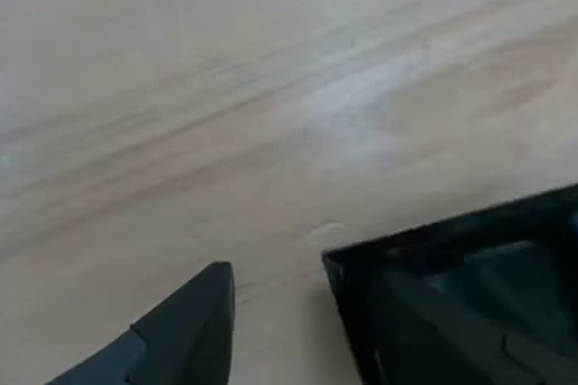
For the square plate near (507, 293), what's the left/right correction for the gripper? Round it. Answer in a sentence.
The side-to-side move that centers the gripper on the square plate near (507, 293) is 0.04 meters to the right.
